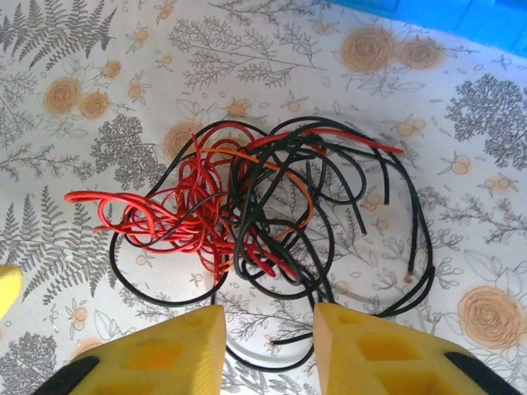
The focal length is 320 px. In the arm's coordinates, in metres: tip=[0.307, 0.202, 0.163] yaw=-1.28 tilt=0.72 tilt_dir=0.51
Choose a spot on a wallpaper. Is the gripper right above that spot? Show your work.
Wallpaper: pixel (110, 82)
Going straight down, the gripper lands at: (304, 297)
Error right in the picture ≈ -0.177 m
Error up in the picture ≈ 0.198 m
Picture right, in the arm's axes = (cos(yaw), sin(yaw)) = (cos(-1.28), sin(-1.28)) = (0.287, -0.958)
Picture up, in the arm's axes = (-sin(yaw), cos(yaw)) = (0.958, 0.287)
Move = error right * picture right + error up * picture up = -0.177 * (0.287, -0.958) + 0.198 * (0.958, 0.287) = (0.139, 0.226) m
Goal = tip + move = (0.307, 0.202) + (0.139, 0.226) = (0.446, 0.428) m
Distance to move = sqrt(0.139^2 + 0.226^2) = 0.265 m
Lined up (within 0.02 m)? 0.265 >= 0.02, so no
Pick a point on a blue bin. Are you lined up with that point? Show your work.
Blue bin: pixel (489, 22)
Going straight down, the gripper lands at: (304, 297)
Error right in the picture ≈ 0.133 m
Error up in the picture ≈ 0.175 m
Picture right, in the arm's axes = (cos(yaw), sin(yaw)) = (cos(-1.28), sin(-1.28)) = (0.287, -0.958)
Picture up, in the arm's axes = (-sin(yaw), cos(yaw)) = (0.958, 0.287)
Move = error right * picture right + error up * picture up = 0.133 * (0.287, -0.958) + 0.175 * (0.958, 0.287) = (0.206, -0.077) m
Goal = tip + move = (0.307, 0.202) + (0.206, -0.077) = (0.513, 0.125) m
Distance to move = sqrt(0.206^2 + (-0.077)^2) = 0.220 m
Lined up (within 0.02 m)? 0.220 >= 0.02, so no
